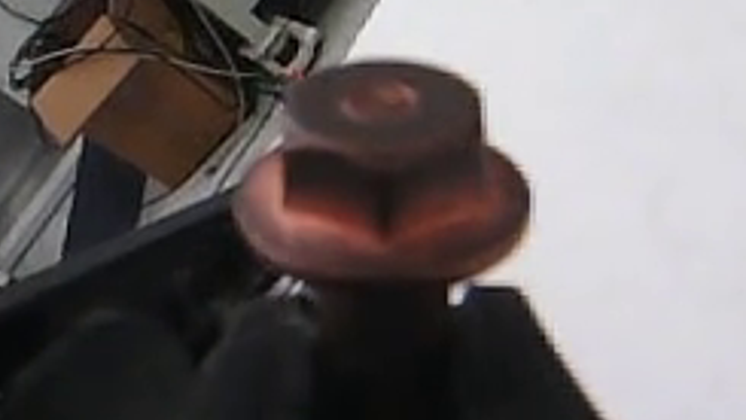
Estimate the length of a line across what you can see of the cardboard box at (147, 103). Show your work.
True size ~ 26.8 cm
Opposite edges: (83, 38), (203, 159)
Size in pixels = sqrt((203 - 83)**2 + (159 - 38)**2) = 170 px
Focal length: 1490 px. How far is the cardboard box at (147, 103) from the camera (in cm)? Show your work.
Distance from the camera = focal length * true size / size in pixels = 1490 * 26.8 / 170 = 234.9 cm
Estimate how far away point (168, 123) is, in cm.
232.7
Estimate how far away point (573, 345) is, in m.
0.52
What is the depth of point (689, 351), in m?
0.48
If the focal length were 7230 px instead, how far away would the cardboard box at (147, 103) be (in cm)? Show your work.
Distance from the camera = focal length * true size / size in pixels = 7230 * 26.8 / 170 = 1139.8 cm
